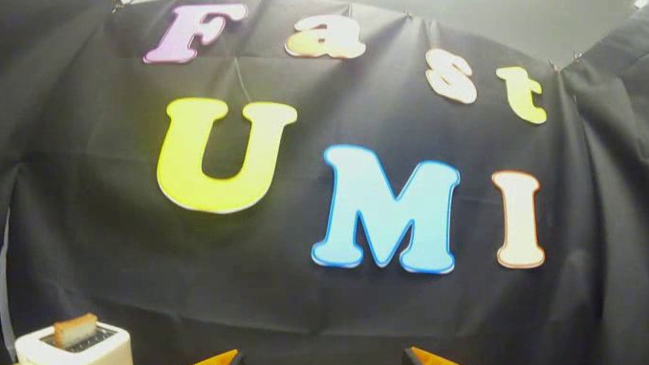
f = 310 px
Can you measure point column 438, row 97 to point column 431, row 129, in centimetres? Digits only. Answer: 14
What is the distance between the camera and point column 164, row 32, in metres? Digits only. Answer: 0.81
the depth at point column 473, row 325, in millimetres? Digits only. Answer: 651
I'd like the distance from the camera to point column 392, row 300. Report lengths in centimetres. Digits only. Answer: 64
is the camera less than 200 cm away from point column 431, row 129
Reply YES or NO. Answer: YES
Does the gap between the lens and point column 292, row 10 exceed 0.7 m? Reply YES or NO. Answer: YES
